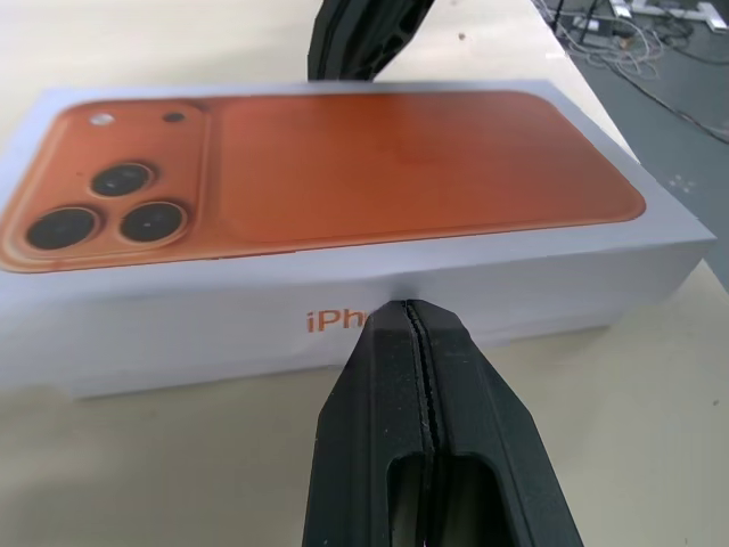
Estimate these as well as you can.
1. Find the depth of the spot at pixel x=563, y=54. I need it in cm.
Estimated at 27.6 centimeters.
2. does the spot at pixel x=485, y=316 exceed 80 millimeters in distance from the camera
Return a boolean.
true
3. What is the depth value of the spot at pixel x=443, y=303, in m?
I'd say 0.104 meters.
